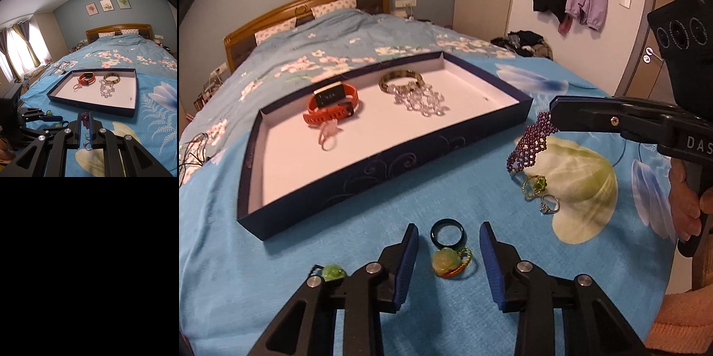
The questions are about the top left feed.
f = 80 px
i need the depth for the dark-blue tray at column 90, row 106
20.3 cm

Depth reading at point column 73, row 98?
27.5 cm

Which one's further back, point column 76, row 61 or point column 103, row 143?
Point column 76, row 61

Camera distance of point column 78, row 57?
110.7 cm

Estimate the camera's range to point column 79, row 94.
28.7 cm

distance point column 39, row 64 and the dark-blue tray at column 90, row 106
266.7 cm

